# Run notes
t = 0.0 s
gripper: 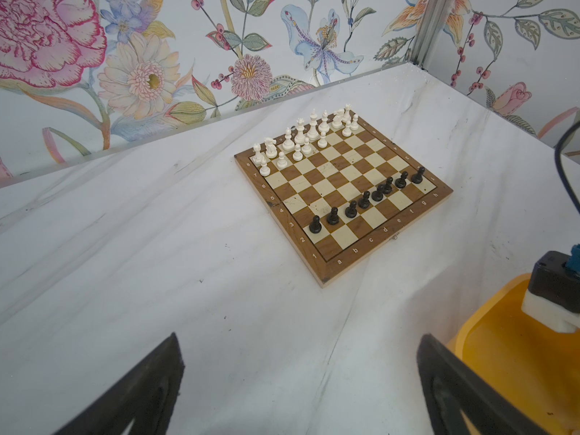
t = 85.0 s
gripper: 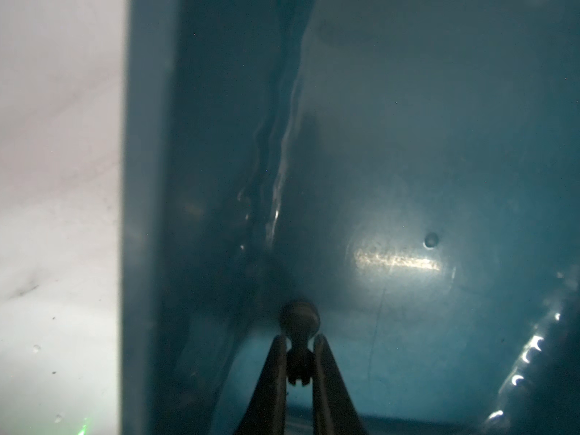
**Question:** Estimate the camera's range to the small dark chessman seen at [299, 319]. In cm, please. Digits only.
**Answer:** 10.7

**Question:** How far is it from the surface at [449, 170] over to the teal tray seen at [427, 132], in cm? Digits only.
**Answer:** 1.7

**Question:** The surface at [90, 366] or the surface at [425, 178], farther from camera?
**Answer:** surface at [90, 366]

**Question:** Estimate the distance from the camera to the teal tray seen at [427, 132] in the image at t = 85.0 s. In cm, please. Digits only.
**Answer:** 8.8

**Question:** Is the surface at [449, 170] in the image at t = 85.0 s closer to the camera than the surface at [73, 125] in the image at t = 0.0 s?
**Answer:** Yes

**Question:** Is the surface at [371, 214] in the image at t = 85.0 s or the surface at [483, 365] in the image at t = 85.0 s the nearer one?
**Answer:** surface at [371, 214] in the image at t = 85.0 s

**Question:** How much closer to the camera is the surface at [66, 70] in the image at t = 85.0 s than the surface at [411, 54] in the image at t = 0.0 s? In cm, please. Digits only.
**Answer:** 55.5

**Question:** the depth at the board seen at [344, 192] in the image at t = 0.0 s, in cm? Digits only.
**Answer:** 34.6

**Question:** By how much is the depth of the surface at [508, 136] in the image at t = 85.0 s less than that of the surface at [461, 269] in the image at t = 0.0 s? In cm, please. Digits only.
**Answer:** 20.8

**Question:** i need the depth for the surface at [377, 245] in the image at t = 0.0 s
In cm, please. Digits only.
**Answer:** 29.9

